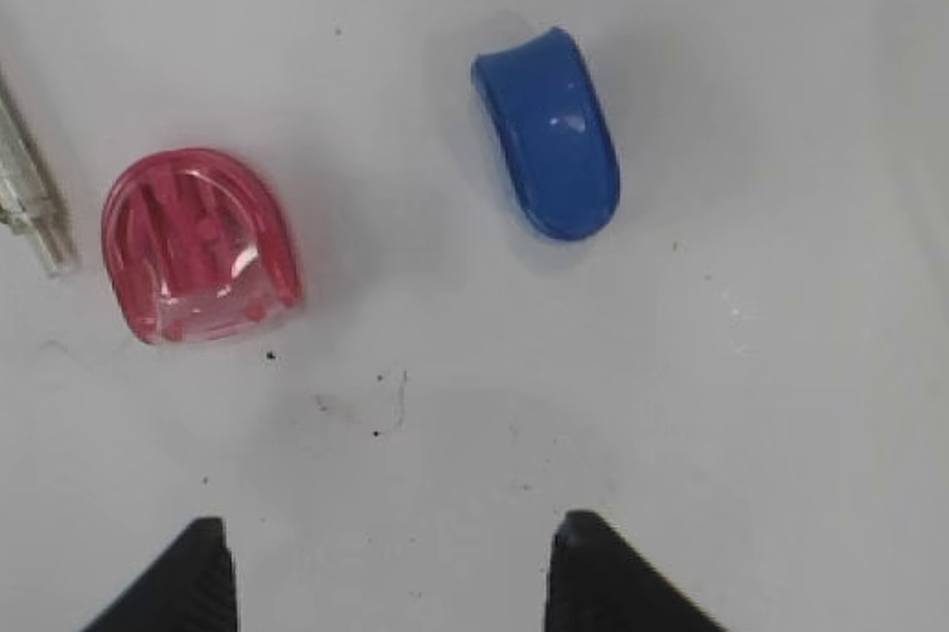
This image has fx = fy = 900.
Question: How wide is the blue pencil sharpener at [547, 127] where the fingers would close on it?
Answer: roughly 1.9 cm

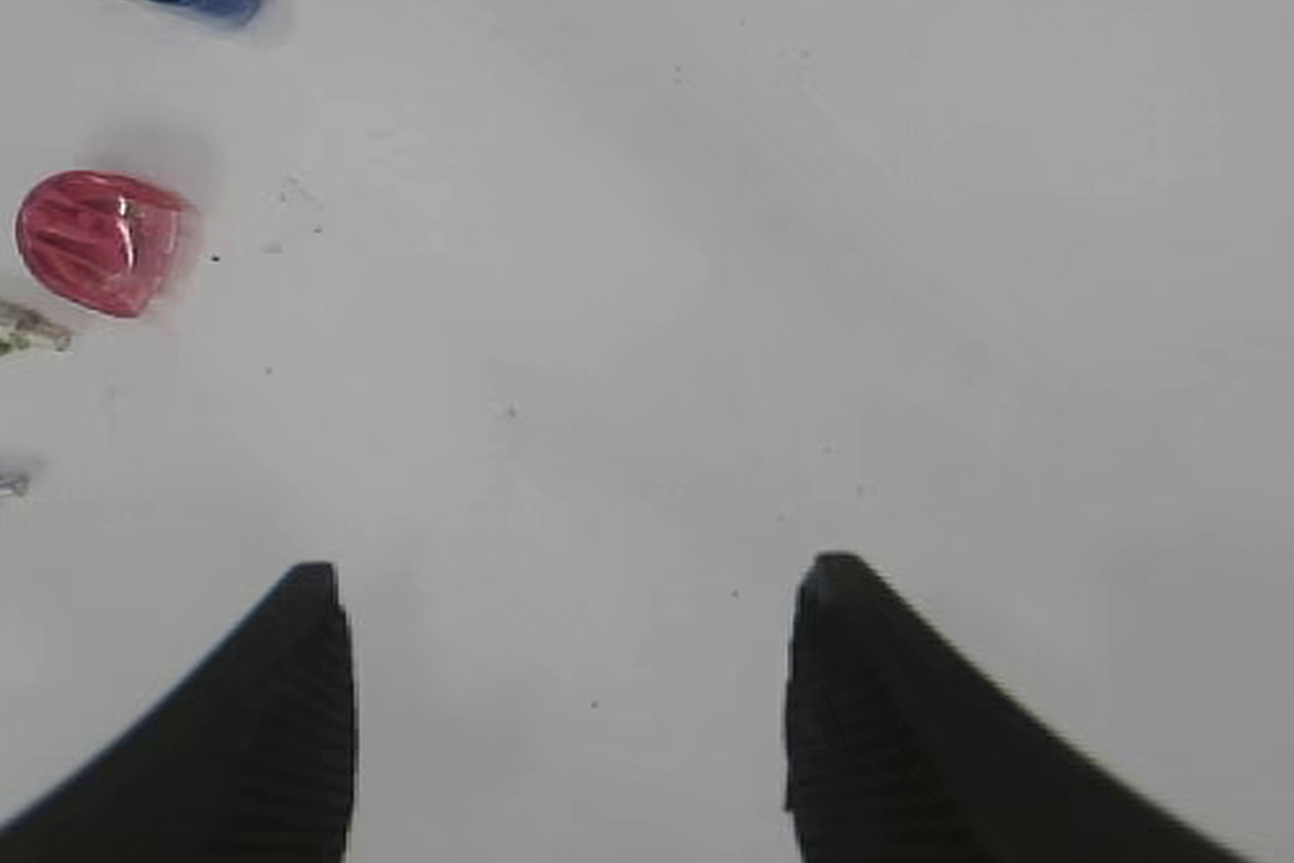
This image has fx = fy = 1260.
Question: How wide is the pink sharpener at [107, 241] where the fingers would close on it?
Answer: roughly 4.4 cm

